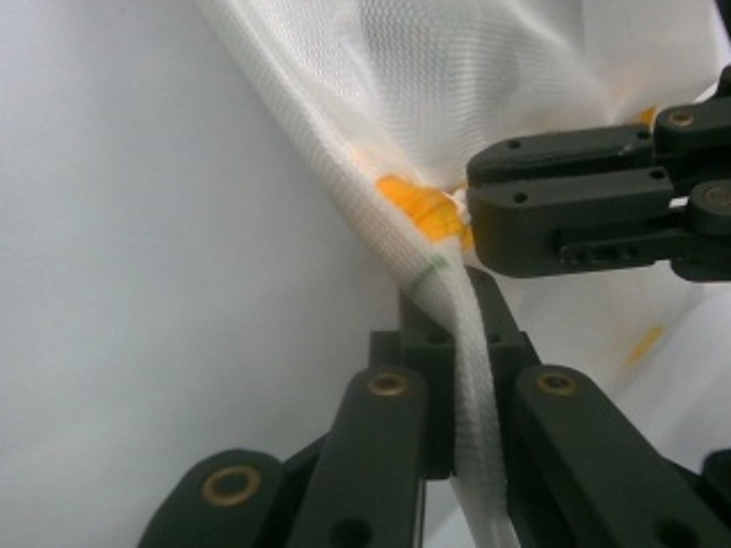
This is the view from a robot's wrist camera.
### Depth to the spot at column 496, row 62, please. In metres, please. Return JSON.
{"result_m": 0.165}

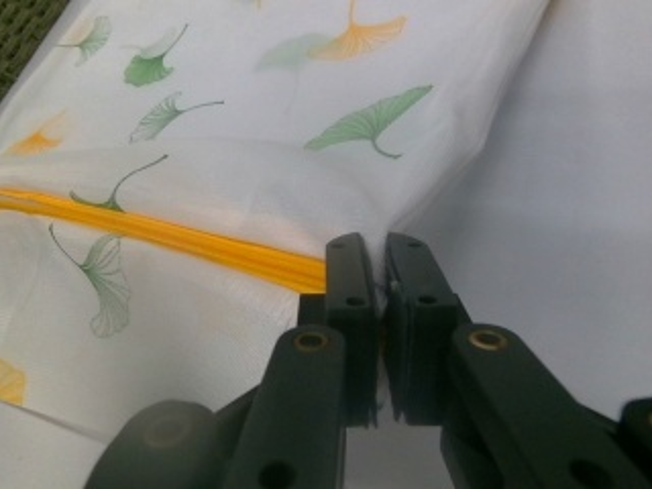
### Depth to the spot at column 76, row 94, please. In metres, please. Return JSON.
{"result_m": 0.339}

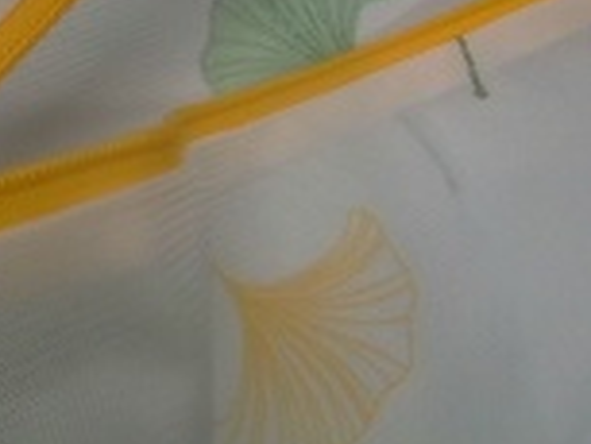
### Depth to the spot at column 310, row 148, please. In metres, please. Return JSON.
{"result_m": 0.158}

